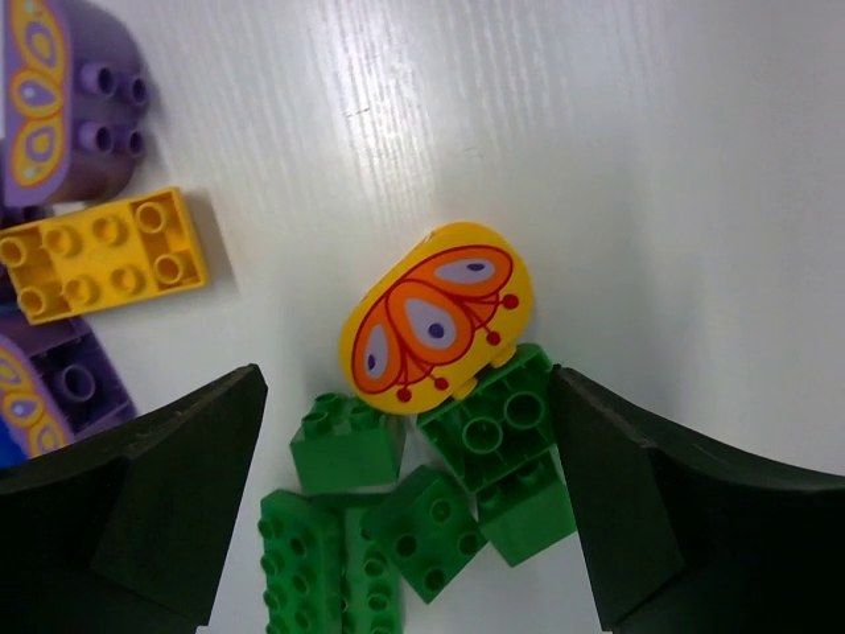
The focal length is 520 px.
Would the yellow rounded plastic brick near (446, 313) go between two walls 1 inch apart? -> No
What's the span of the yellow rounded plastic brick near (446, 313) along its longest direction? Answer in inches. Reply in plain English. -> Approximately 2.4 inches.
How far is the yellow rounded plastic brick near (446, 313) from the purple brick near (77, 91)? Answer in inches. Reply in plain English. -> Around 4.7 inches, point to point.
